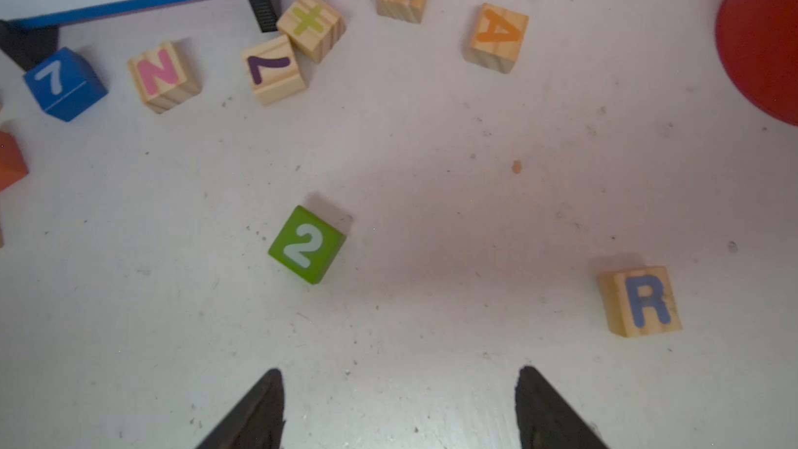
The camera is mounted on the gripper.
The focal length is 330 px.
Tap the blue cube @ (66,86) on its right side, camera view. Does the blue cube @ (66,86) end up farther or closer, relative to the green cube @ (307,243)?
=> farther
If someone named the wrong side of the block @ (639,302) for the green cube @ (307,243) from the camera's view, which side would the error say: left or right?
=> right
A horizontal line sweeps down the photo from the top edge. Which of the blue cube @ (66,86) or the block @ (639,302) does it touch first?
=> the blue cube
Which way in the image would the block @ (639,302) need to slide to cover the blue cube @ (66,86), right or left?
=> left
